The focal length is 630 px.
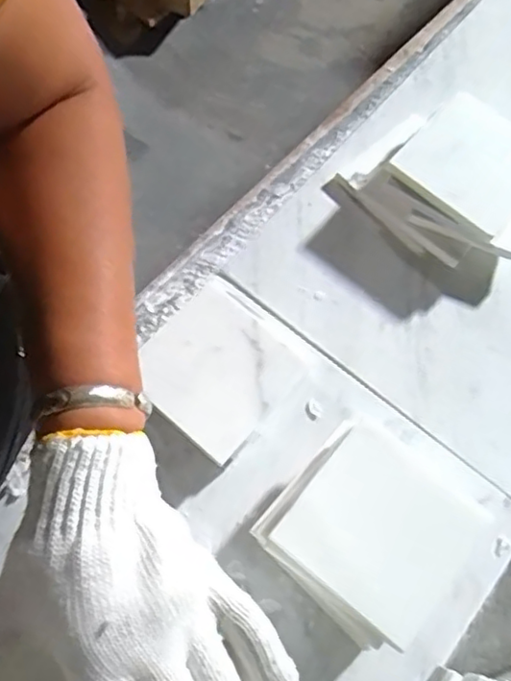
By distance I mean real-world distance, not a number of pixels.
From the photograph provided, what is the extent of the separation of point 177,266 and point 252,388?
14.3cm

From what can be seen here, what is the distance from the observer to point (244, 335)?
1.556 ft

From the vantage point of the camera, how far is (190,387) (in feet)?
1.496

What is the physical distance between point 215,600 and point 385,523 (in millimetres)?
139

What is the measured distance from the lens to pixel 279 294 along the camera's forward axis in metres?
0.520

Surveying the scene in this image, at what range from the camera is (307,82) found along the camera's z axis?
1657 mm

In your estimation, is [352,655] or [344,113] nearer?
[352,655]

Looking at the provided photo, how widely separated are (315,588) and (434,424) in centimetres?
17.1

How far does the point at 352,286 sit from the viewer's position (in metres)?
0.534

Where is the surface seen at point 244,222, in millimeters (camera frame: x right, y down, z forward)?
(-12, -102, 560)

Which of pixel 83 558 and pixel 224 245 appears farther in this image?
pixel 224 245

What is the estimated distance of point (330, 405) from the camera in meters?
0.489

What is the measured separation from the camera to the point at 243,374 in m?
0.464

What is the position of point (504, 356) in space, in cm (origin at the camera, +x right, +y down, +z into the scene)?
(20.1, 1.5, 52.6)

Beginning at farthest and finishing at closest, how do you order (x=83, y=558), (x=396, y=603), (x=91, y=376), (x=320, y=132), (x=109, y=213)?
(x=320, y=132) → (x=396, y=603) → (x=109, y=213) → (x=91, y=376) → (x=83, y=558)

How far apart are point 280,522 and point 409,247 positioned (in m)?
0.277

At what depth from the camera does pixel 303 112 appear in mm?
1618

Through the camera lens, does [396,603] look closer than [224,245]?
Yes

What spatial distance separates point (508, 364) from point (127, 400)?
0.343 m

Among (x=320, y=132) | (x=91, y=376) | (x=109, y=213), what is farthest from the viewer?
(x=320, y=132)

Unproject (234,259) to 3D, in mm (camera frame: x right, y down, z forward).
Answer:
(-19, -67, 536)

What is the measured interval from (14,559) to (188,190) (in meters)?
1.371

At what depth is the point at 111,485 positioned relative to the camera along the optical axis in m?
0.283
